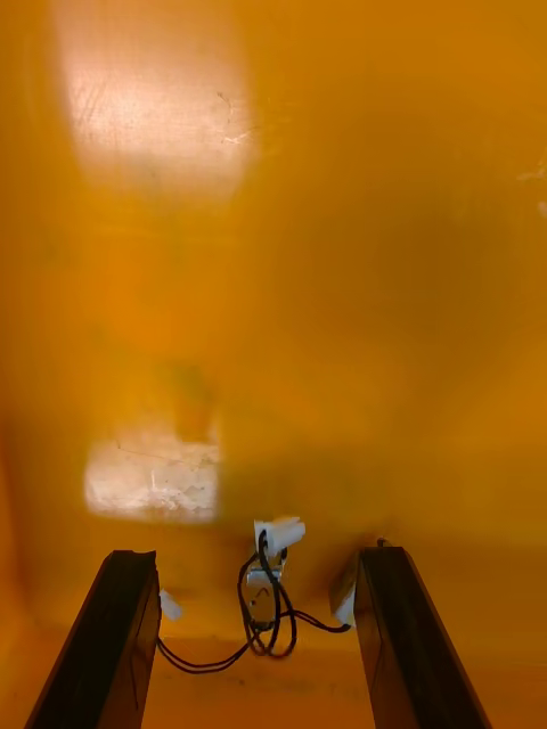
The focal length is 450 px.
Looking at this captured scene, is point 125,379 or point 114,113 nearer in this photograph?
point 114,113

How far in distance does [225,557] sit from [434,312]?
95 millimetres

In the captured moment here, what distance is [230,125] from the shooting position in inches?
3.69

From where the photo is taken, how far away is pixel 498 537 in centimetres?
13.2

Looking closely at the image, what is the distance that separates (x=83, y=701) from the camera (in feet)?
0.222

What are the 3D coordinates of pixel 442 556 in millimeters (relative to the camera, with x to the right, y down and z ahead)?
(55, 62, 135)

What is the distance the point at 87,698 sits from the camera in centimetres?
6.8

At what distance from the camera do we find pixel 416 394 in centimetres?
11.6

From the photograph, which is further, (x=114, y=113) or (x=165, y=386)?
(x=165, y=386)

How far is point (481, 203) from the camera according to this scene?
9.8 cm

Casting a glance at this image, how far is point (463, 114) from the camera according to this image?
9.2 cm

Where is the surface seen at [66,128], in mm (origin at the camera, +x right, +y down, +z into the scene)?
(-42, -48, 95)

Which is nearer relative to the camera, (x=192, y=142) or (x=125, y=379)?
(x=192, y=142)

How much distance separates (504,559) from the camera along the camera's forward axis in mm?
136

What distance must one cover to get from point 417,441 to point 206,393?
0.058m

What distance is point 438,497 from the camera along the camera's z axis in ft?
0.418

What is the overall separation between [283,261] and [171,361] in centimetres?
3.8

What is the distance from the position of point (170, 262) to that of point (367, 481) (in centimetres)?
8.0

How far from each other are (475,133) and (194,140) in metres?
0.059

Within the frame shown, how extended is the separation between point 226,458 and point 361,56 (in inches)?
3.94

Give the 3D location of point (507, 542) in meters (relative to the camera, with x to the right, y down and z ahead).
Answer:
(0.074, 0.057, 0.133)
